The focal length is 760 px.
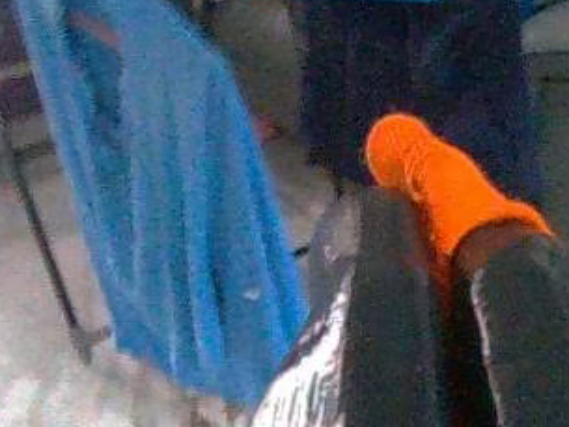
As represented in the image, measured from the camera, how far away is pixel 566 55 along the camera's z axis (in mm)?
966

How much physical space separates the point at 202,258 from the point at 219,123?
165 millimetres

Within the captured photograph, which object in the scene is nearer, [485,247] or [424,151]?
[485,247]

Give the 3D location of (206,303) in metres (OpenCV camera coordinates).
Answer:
(-0.083, 0.096, 0.832)

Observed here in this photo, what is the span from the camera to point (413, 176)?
94 millimetres

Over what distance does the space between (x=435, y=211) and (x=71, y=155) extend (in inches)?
33.96

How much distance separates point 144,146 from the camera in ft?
2.543

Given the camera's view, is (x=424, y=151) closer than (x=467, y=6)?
Yes

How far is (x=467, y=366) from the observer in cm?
6.7

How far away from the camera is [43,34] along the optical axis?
2.711 feet

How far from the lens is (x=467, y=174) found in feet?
0.294

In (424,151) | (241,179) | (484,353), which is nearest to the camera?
(484,353)

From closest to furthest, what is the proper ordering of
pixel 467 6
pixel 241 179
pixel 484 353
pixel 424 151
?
pixel 484 353
pixel 424 151
pixel 241 179
pixel 467 6

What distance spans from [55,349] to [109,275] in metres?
0.356

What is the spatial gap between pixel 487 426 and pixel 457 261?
2.0cm

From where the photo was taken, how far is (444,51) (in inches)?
34.20

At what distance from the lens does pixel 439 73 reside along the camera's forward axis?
2.886 ft

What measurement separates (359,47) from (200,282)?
1.117 ft

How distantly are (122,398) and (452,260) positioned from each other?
1158mm

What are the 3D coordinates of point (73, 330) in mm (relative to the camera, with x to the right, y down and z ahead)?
(-331, 186, 1252)

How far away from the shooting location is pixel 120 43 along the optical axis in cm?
73.9

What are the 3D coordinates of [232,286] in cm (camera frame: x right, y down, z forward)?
(-5.3, 7.7, 80.9)

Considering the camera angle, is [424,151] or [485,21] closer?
[424,151]
